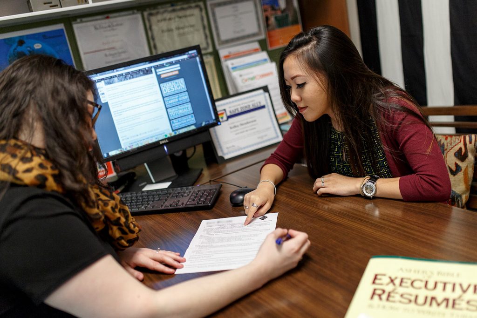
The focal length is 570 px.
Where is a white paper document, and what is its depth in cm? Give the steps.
Location: (226, 243)
Edges: (175, 271), (277, 216)
Size in pixels = √((277 - 175)² + (271 - 216)²) = 116 px
Physical size ≈ 30.1 cm
Depth = focal length × physical size / size in pixels = 570 × 30.1 / 116 = 147.9 cm
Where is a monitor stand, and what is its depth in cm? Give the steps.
Location: (168, 172)
Edges: (128, 190), (201, 169)
Size in pixels = √((201 - 128)² + (190 - 169)²) = 76 px
Physical size ≈ 27.2 cm
Depth = focal length × physical size / size in pixels = 570 × 27.2 / 76 = 204.0 cm
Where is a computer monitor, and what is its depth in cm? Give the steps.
Location: (154, 112)
Edges: (135, 166), (174, 51)
Size in pixels = √((174 - 135)² + (166 - 51)²) = 121 px
Physical size ≈ 42.2 cm
Depth = focal length × physical size / size in pixels = 570 × 42.2 / 121 = 198.8 cm
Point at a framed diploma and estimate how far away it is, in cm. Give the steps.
Location: (244, 124)
Edges: (216, 157), (269, 96)
Size in pixels = √((269 - 216)² + (157 - 96)²) = 81 px
Physical size ≈ 31.5 cm
Depth = focal length × physical size / size in pixels = 570 × 31.5 / 81 = 221.7 cm
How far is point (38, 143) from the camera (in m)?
1.266
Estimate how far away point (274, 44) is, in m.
2.610
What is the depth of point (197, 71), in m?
2.060
